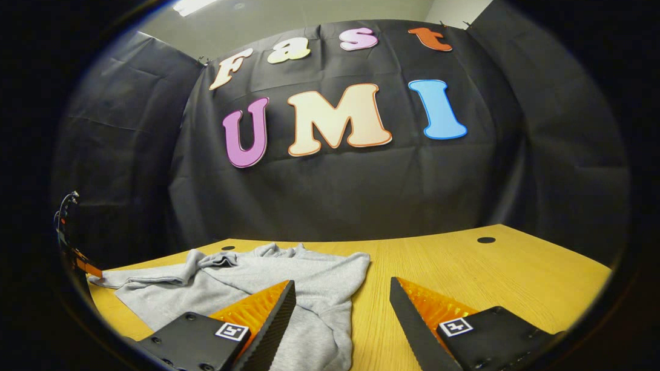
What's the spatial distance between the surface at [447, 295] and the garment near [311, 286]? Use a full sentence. Going straight from the surface at [447, 295] to the garment near [311, 286] covers 25.6cm.
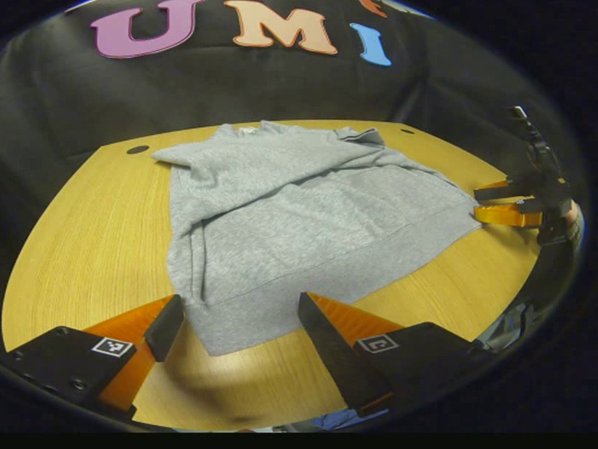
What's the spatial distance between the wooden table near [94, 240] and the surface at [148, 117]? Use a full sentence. Going straight from the wooden table near [94, 240] to the surface at [148, 117] covers 48.5cm.
